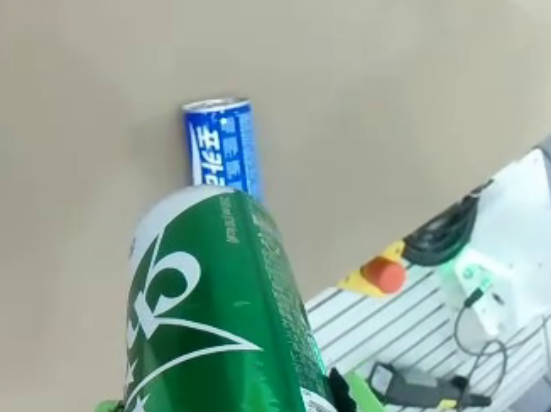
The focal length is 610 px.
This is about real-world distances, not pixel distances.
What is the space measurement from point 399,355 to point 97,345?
482mm

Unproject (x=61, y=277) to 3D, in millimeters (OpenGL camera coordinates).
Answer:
(-169, -56, -463)

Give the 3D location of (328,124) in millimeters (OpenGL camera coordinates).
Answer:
(48, 73, -541)

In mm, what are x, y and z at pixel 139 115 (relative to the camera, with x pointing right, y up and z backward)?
(-104, 71, -463)

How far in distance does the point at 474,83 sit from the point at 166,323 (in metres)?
0.551

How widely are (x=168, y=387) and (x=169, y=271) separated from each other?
1.49 inches

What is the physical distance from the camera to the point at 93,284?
47.6cm

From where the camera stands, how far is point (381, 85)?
1.831 feet

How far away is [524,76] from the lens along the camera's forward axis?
2.108 ft

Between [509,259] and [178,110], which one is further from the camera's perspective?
[509,259]

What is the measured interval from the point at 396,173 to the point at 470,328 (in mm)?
399

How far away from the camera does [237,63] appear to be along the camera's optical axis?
0.490 metres

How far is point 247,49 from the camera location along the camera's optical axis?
492mm

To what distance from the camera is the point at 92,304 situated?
18.87 inches

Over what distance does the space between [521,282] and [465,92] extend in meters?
0.286

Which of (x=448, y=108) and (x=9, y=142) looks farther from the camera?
(x=448, y=108)

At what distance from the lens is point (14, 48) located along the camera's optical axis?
1.341 feet

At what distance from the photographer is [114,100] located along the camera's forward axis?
45.2 cm

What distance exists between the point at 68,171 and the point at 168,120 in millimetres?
88

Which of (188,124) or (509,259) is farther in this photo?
(509,259)

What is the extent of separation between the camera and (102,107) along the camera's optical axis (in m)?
0.449
